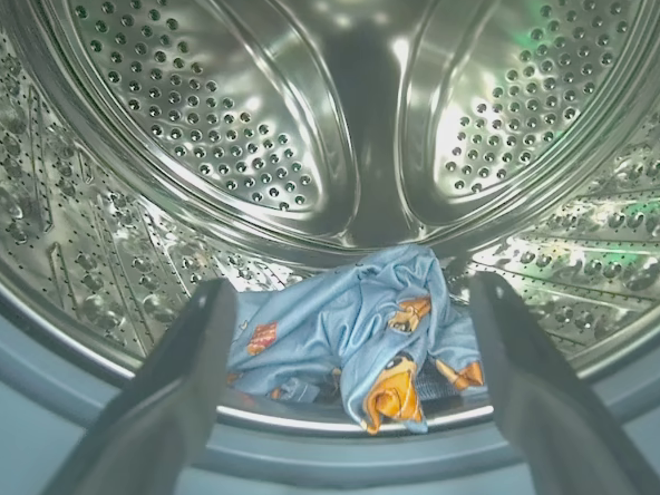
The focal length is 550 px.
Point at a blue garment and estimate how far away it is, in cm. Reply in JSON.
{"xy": [316, 330], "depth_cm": 28.7}
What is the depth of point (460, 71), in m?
0.446
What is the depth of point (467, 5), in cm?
42.4
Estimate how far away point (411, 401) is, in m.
0.244
